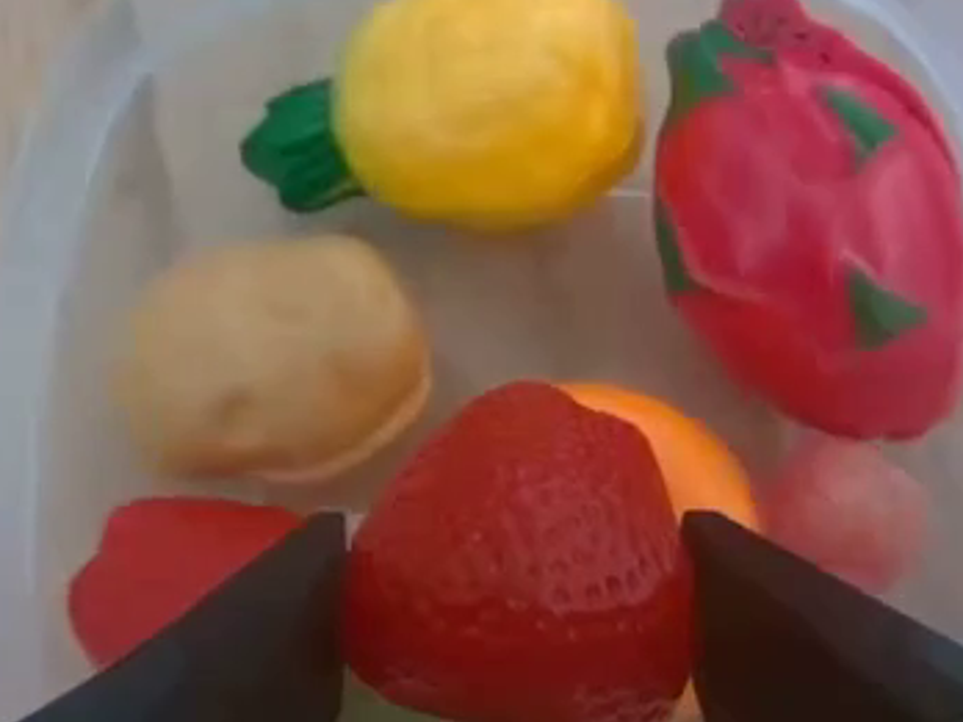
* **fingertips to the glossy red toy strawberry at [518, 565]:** 1.9 centimetres
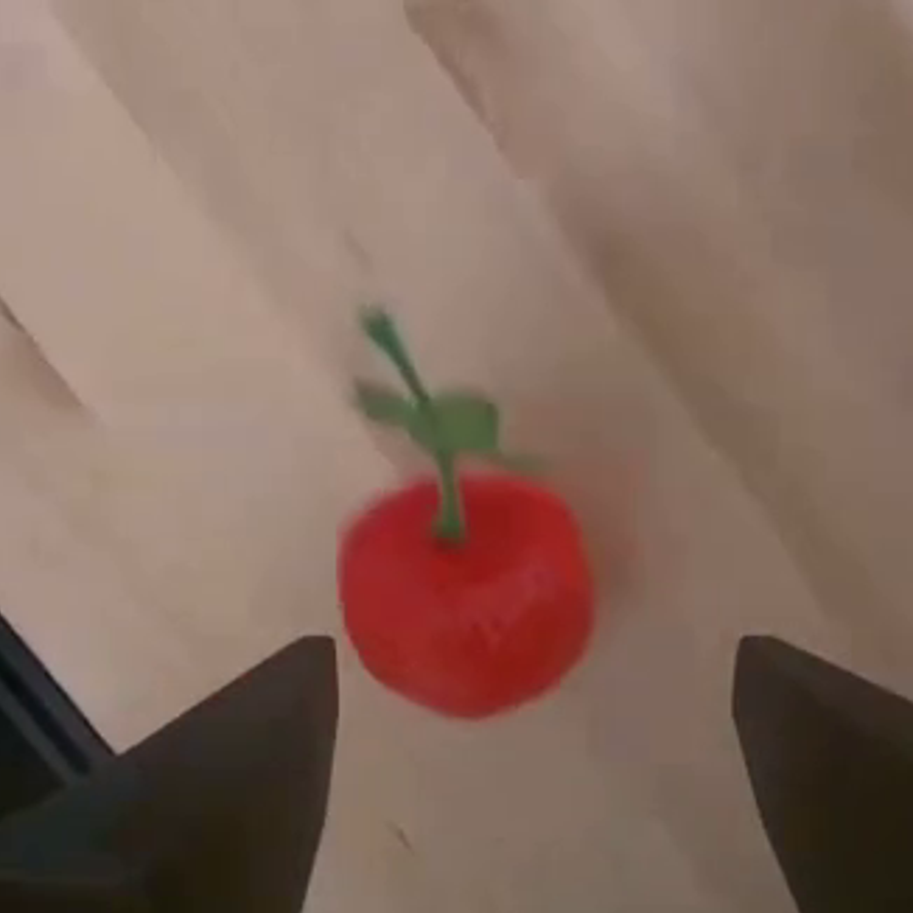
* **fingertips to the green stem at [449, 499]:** 3.5 centimetres
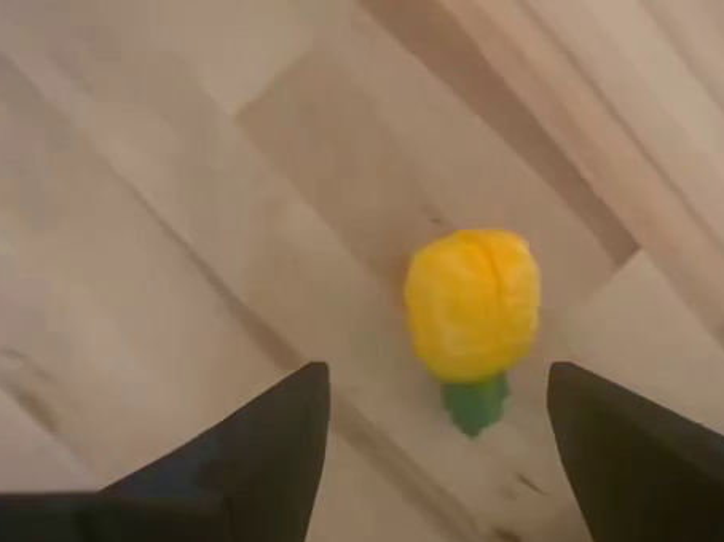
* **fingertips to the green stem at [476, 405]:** 9.0 centimetres
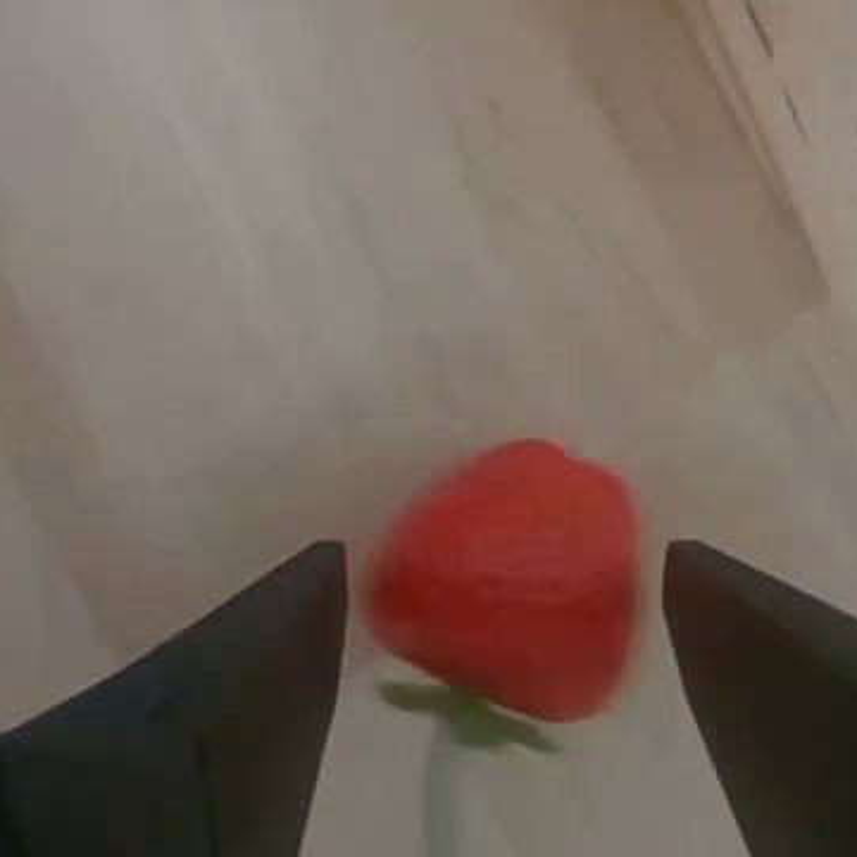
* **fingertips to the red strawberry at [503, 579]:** 0.4 centimetres
